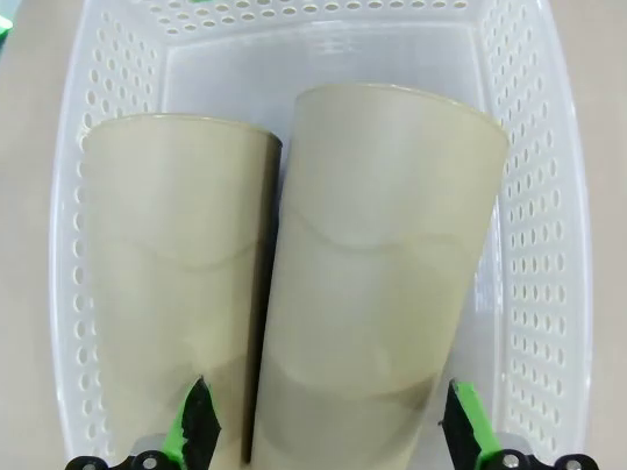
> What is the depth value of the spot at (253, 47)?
9.4 in
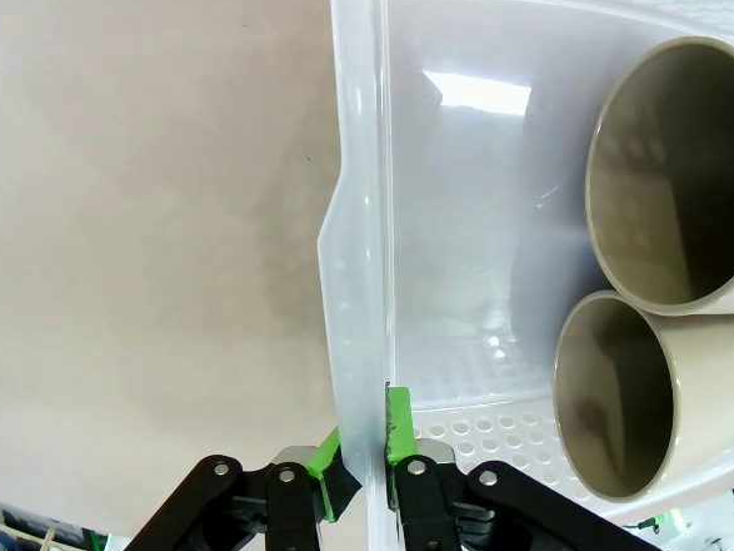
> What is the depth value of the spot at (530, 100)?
6.0 in
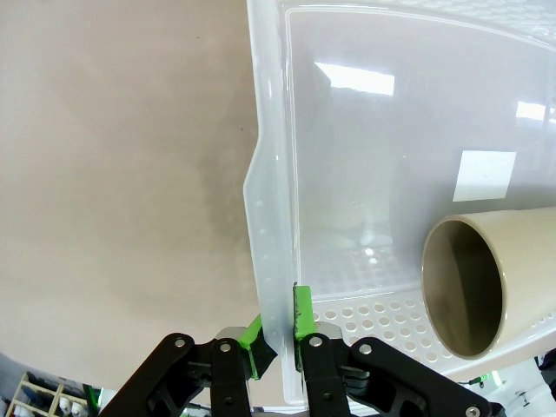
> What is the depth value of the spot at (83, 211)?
7.2 in
